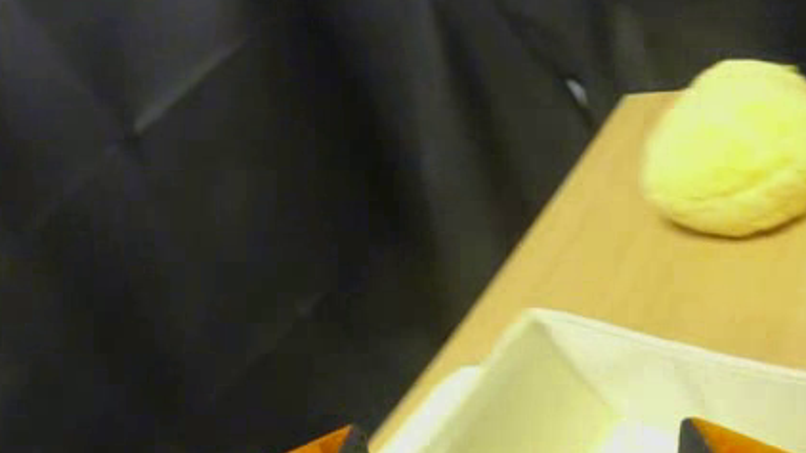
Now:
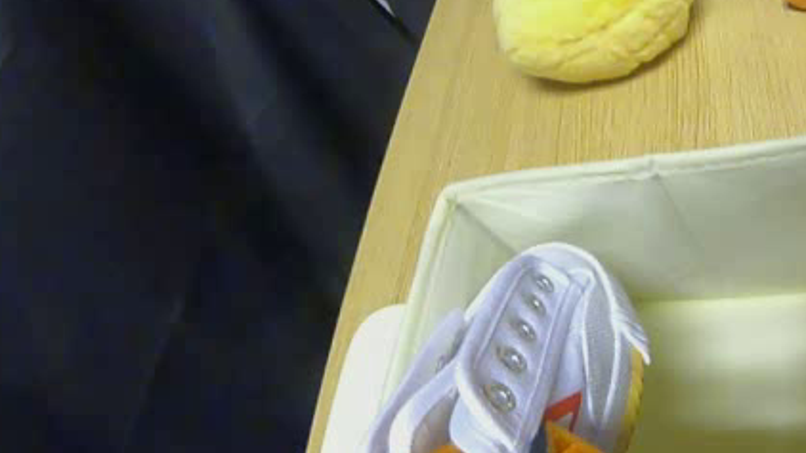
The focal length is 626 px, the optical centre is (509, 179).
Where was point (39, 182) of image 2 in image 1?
[224, 173]
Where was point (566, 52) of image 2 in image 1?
[692, 206]
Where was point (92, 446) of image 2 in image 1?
[185, 393]
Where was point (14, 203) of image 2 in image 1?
[196, 185]
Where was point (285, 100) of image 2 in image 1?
[465, 153]
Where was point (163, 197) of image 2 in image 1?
[329, 212]
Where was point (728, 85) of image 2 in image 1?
out of view
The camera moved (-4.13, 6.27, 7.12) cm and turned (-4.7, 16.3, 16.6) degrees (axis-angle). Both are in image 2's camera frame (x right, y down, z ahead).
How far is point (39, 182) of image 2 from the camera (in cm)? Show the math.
Match in image 1: (224, 173)
Lens distortion: too large to triangulate
Depth by eye: about 51.7 cm
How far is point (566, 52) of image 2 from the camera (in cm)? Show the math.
Match in image 1: (692, 206)
Lens distortion: too large to triangulate
Depth by eye: about 43.1 cm
